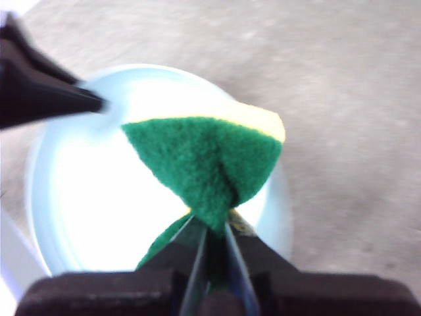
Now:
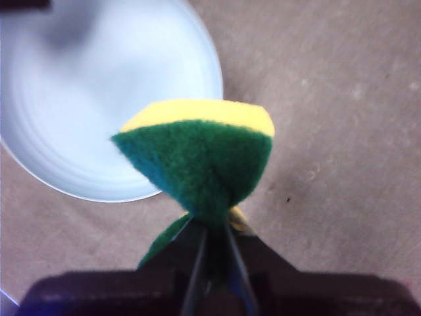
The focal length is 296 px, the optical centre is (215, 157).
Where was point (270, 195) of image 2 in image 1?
[367, 255]
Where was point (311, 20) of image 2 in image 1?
[411, 47]
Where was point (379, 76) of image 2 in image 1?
out of view
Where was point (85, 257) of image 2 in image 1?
hidden
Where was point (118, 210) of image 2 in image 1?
hidden
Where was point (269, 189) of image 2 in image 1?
[366, 247]
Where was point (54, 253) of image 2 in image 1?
hidden
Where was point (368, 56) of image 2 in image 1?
out of view
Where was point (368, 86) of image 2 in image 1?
out of view
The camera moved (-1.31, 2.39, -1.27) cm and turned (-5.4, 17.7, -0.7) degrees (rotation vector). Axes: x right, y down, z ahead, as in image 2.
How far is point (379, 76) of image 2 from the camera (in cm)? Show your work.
In image 1: out of view, so can't triangulate
Depth by eye: about 42.6 cm
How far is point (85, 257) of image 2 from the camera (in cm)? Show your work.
In image 1: hidden, so can't triangulate
Depth by eye: about 31.7 cm
